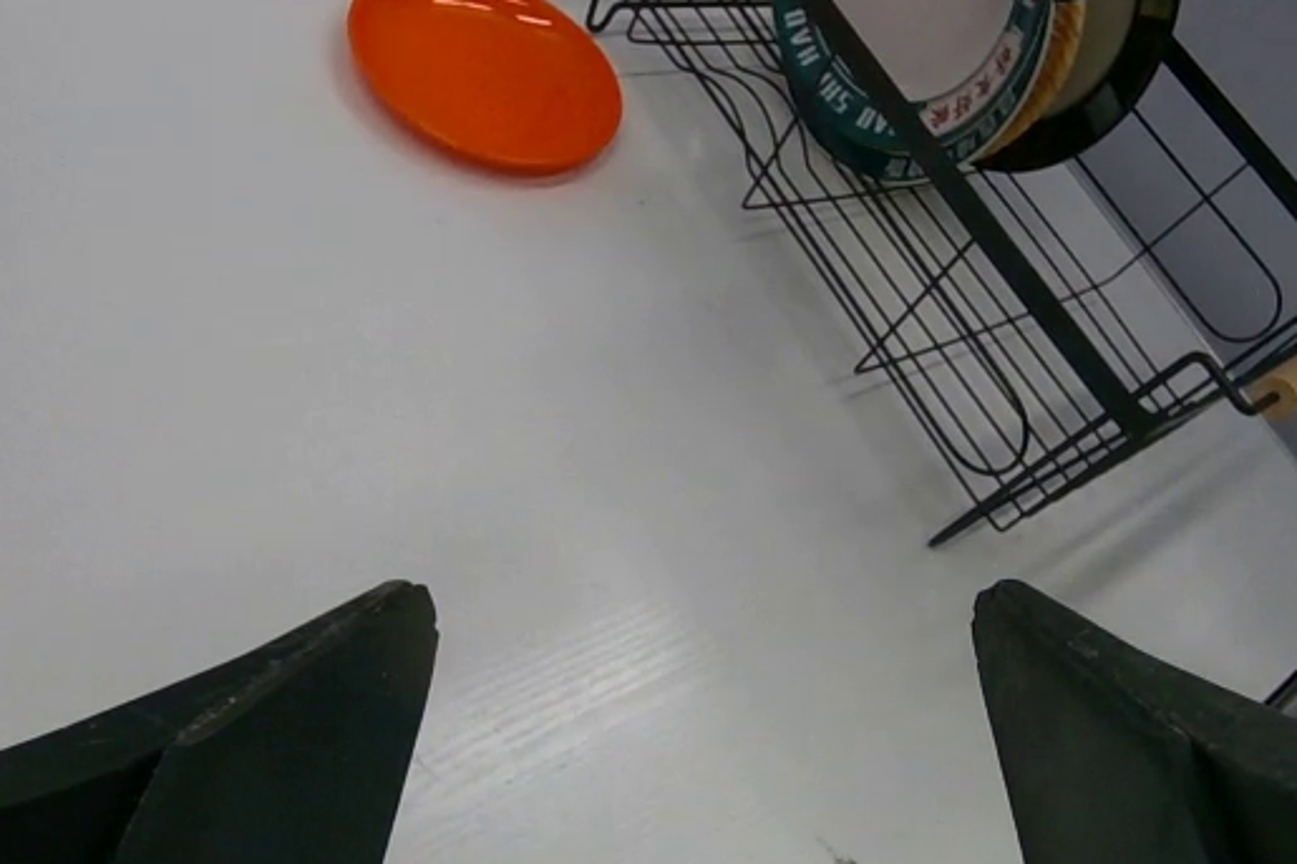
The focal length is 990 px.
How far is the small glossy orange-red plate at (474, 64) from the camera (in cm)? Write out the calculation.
True size ≈ 14.8 cm
Opposite edges: (354, 2), (613, 132)
Size in the image = √((613 − 354)² + (132 − 2)²) = 290 px
Distance from the camera = focal length × true size ÷ size in the image = 990 × 14.8 ÷ 290 = 50.5 cm
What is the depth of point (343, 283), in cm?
44.0
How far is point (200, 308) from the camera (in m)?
0.401
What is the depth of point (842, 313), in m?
0.588
